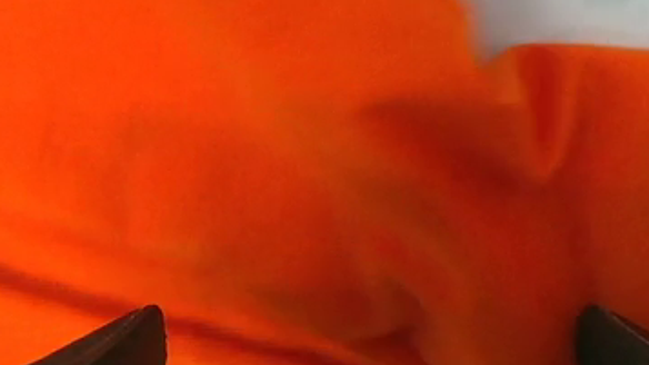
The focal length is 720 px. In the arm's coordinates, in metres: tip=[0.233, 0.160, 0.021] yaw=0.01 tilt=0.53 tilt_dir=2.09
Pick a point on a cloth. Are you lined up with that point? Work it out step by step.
Cloth: pixel (380, 211)
Going straight down, the gripper lands at: (379, 309)
Gap right in the picture ≈ 0.001 m
Gap up in the picture ≈ 0.024 m
Picture right, in the arm's axes = (cos(yaw), sin(yaw)) = (cos(0.01), sin(0.01)) = (1.000, 0.010)
Picture up, in the arm's axes = (-sin(yaw), cos(yaw)) = (-0.010, 1.000)
Move = gap right * picture right + gap up * picture up = 0.001 * (1.000, 0.010) + 0.024 * (-0.010, 1.000) = (0.001, 0.024) m
Target = tip + move = (0.233, 0.160) + (0.001, 0.024) = (0.234, 0.184) m
Distance to move = sqrt(0.001^2 + 0.024^2) = 0.024 m
Lined up (within 0.02 m)? 0.024 >= 0.02, so no
